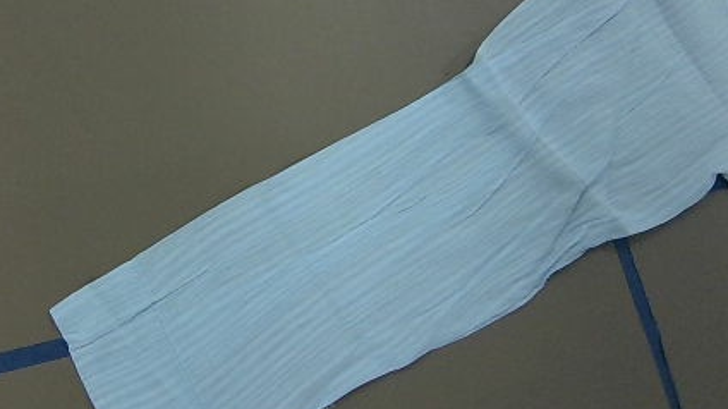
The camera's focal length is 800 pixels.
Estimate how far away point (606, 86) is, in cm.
51.5
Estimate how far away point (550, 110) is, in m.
0.502
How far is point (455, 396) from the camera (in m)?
0.443
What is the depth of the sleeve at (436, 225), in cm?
45.9
